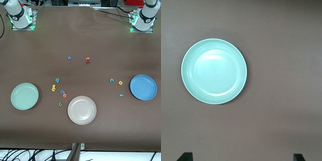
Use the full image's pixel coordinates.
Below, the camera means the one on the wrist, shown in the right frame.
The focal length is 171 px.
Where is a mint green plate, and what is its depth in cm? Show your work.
Location: (214, 71)
Edges: (190, 47), (237, 95)
Span in the image = sqrt((237 - 190)**2 + (95 - 47)**2) = 67 px
True span ~ 20.0 cm
Distance = focal length * true span / span in the image = 171 * 20.0 / 67 = 51.0 cm
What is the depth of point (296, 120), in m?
0.572
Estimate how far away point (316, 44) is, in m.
0.540
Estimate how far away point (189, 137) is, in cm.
56.9
